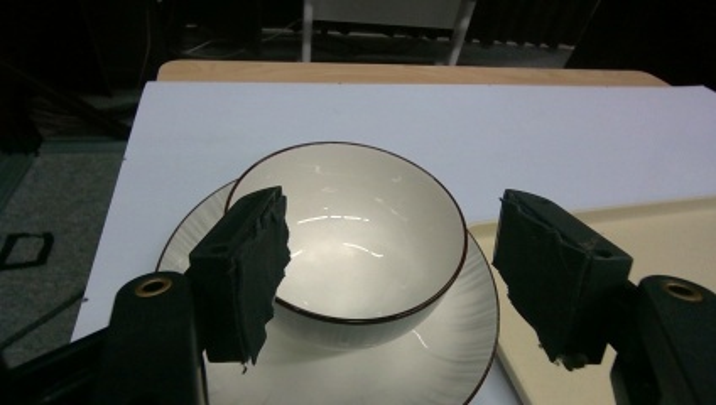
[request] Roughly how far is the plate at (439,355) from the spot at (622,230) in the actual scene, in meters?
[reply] They're about 0.216 m apart.
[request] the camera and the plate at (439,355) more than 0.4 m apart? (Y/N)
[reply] N
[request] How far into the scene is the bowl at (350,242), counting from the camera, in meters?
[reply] The bowl at (350,242) sits about 0.244 m away.
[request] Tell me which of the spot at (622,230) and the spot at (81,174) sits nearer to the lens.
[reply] The spot at (622,230) is nearer the lens.
